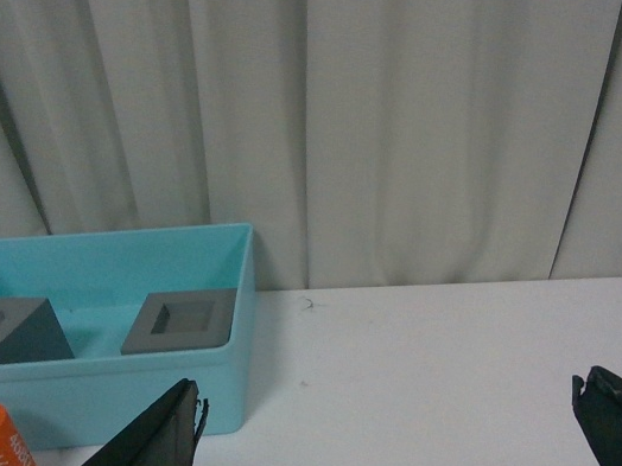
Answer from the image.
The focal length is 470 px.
Q: Turned upside down by a half turn, would the image show the recessed cube @ [173, 319] in its right half?
A: Yes
Q: Suppose a toy car drives from the box @ [68, 402] straight to the photo's right side. Does it have to cross the middle of the photo?
A: Yes
